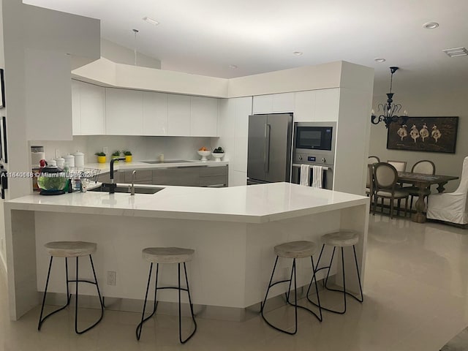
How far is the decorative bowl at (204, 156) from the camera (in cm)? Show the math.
Opposite edges: (197, 152), (210, 152)
True span ≈ 24.6 cm
Span in the image = 210 - 197 = 13 px
Focal length ≈ 350 px
Depth = focal length · true span / span in the image = 350 · 24.6 / 13 = 662.3 cm
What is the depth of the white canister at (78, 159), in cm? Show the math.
Opposite edges: (78, 151), (79, 167)
True span ≈ 22.5 cm
Span in the image = √((79 - 78)² + (167 - 151)²) = 16 px
Depth = focal length · true span / span in the image = 350 · 22.5 / 16 = 492.2 cm
